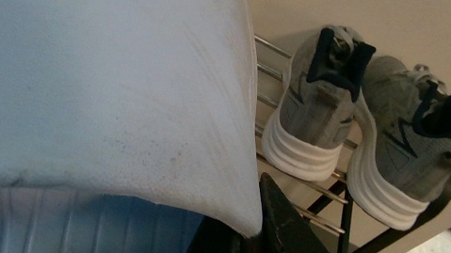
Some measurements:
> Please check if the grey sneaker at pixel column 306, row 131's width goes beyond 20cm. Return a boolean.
False
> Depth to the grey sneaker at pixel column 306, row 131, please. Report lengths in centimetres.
Approx. 35.1cm.
